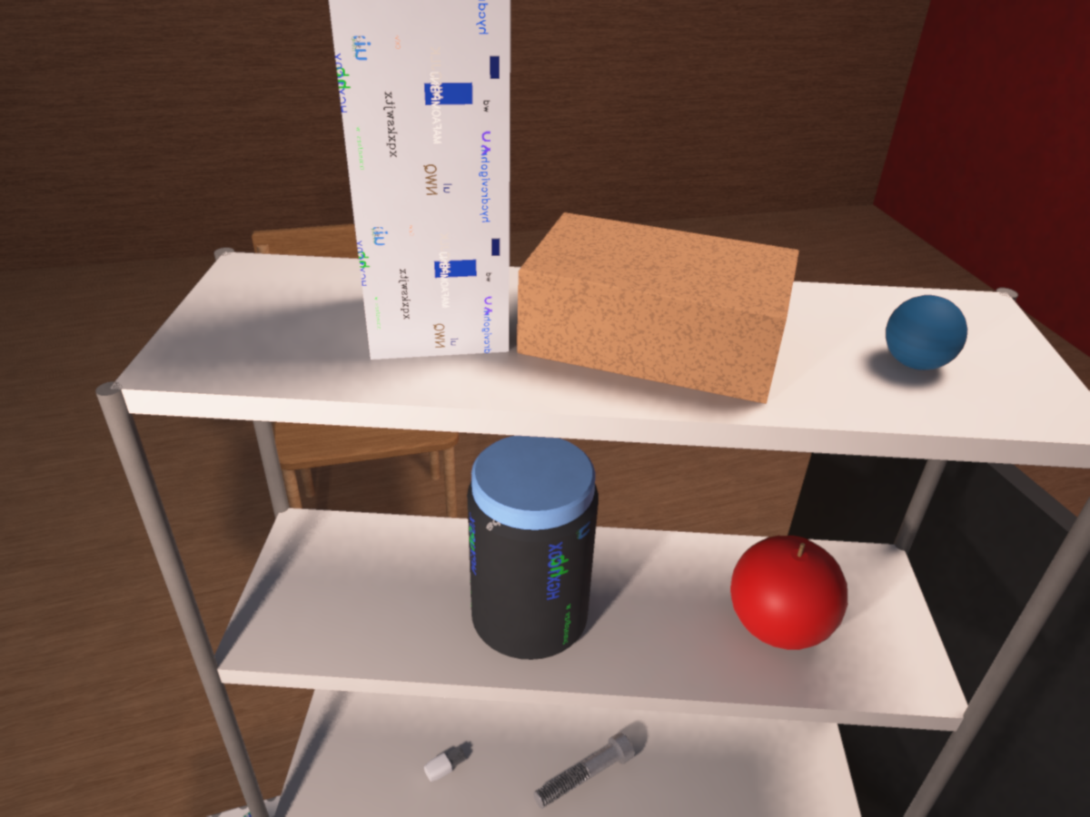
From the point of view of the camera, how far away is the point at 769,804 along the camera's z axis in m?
0.71

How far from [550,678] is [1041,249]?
3.63m

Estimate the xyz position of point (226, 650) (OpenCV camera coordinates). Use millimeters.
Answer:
(-215, 164, 552)

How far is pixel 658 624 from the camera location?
0.58 m

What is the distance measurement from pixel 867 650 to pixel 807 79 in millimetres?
3924

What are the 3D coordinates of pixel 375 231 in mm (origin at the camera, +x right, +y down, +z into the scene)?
(-81, -85, 389)

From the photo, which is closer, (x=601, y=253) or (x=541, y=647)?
(x=601, y=253)

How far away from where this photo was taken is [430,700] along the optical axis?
0.78 meters

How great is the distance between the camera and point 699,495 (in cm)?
251.9

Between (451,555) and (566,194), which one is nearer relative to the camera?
(451,555)

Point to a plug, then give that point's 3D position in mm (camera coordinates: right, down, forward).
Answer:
(444, 763), at (-88, 312, 716)

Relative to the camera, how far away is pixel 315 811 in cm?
69.3

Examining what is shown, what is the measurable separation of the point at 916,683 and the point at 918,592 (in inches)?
3.34

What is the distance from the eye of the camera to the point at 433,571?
613 mm

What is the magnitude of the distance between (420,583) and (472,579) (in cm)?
8.4

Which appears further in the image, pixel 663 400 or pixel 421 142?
pixel 663 400

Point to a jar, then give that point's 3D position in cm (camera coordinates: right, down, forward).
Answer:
[531,545], at (-0.8, 8.1, 48.1)

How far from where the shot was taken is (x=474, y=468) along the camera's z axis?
50.0 cm

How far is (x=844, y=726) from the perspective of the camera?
3.107 feet
